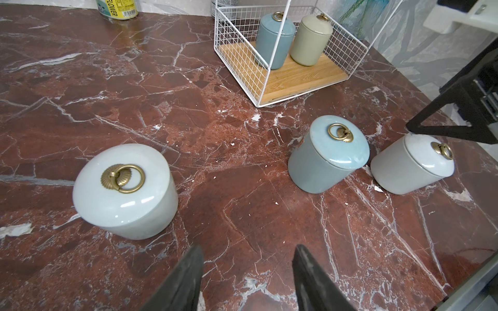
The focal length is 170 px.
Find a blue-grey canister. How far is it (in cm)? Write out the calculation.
Pixel: (332, 151)
Opposite edges: (309, 130), (342, 179)
Size in the image = √((342 - 309)² + (179 - 130)²) = 59 px
True size ≈ 7.3 cm
Depth = focal length · true size / size in the image = 170 · 7.3 / 59 = 21.0 cm
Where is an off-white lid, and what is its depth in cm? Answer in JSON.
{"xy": [108, 207], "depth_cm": 13.7}
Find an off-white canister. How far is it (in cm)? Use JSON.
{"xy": [415, 162], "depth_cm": 25.2}
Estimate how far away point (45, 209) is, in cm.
19.8
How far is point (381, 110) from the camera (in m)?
0.438
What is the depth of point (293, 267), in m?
0.096
